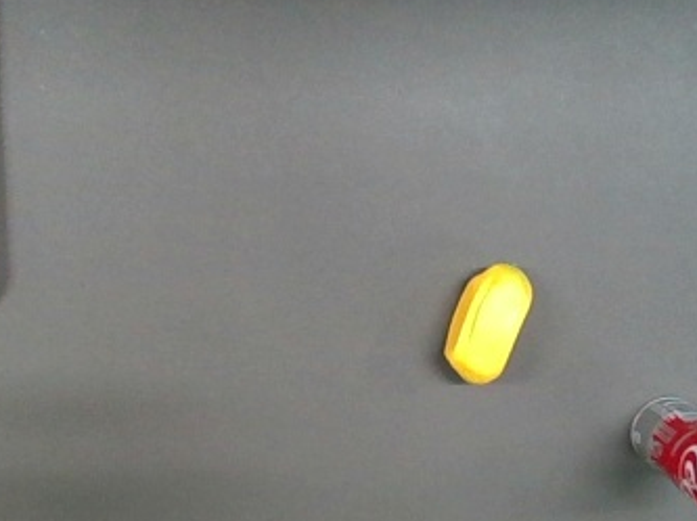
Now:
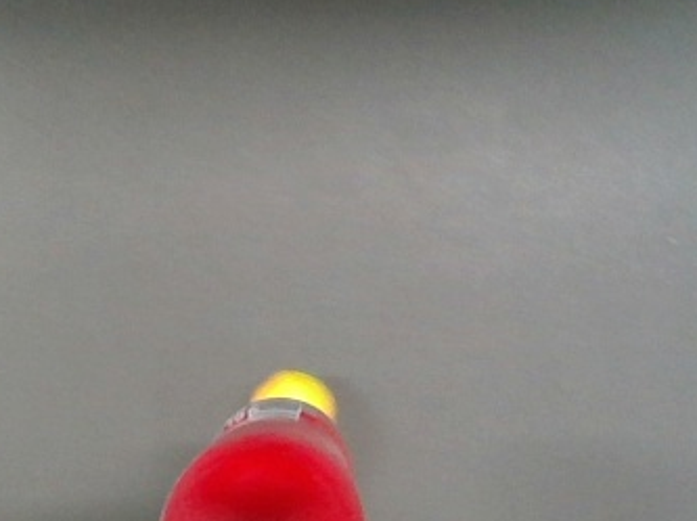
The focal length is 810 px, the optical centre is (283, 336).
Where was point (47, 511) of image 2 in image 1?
[277, 377]
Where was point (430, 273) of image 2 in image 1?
[607, 183]
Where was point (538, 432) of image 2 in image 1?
[683, 314]
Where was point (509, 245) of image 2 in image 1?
[674, 162]
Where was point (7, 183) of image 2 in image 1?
[248, 95]
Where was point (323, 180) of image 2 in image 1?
[524, 102]
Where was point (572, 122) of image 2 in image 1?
out of view
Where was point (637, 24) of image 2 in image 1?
out of view
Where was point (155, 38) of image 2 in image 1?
out of view
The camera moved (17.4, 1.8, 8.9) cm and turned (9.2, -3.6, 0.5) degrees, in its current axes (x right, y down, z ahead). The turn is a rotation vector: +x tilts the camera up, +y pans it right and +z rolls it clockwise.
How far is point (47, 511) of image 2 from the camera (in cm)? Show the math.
Match in image 1: (277, 377)
Lens distortion: small
With the camera's turn undone = (277, 377) rotated by (-9.2, 3.6, -0.5) degrees = (329, 510)
Disparity in x = 329 - 47 = 282 px
Pixels from centre = 329 - 283 = 46 px
Depth = (focal length * move right - pixels from centre * move ahead) / disparity = (810 * 17.4 - 46 * 8.9) / 282 = (14094 - 409.4) / 282 = 13684.6 / 282 = 48.5 cm
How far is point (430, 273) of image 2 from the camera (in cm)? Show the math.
Match in image 1: (607, 183)
Lens distortion: small
With the camera's turn undone = (607, 183) rotated by (-9.2, 3.6, -0.5) degrees = (661, 309)
Disparity in x = 661 - 430 = 231 px
Pixels from centre = 661 - 283 = 378 px
Depth = (focal length * move right - pixels from centre * move ahead) / disparity = (810 * 17.4 - 378 * 8.9) / 231 = (14094 - 3364.2) / 231 = 10729.8 / 231 = 46.4 cm
